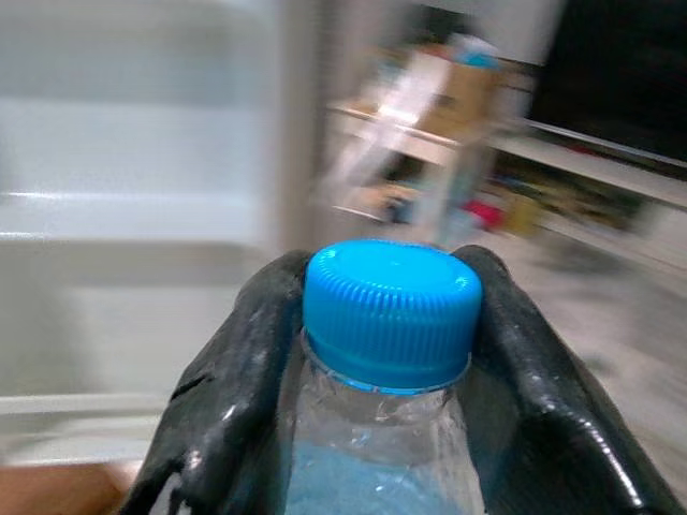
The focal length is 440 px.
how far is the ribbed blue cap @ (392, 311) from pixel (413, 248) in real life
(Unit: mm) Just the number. 21
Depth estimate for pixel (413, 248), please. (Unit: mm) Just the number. 83
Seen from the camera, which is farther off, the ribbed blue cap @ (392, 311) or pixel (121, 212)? pixel (121, 212)
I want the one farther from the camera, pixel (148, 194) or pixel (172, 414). pixel (148, 194)
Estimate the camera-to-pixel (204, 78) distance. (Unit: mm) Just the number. 388
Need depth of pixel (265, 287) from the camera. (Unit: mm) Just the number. 76
